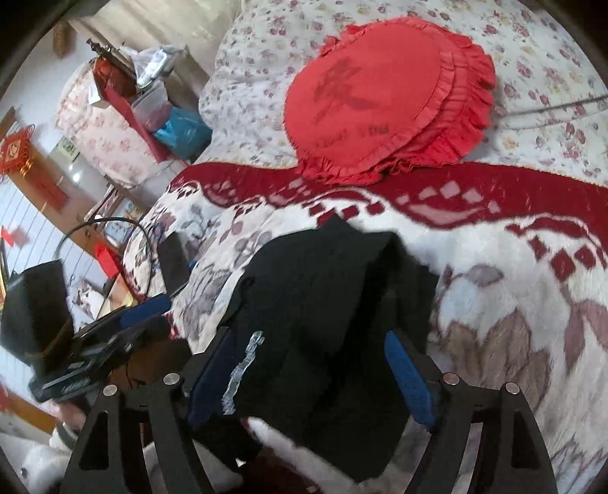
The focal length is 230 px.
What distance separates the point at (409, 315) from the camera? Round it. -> ~0.15 meters
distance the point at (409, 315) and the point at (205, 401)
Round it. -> ~0.14 meters
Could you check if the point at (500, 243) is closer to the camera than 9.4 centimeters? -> no
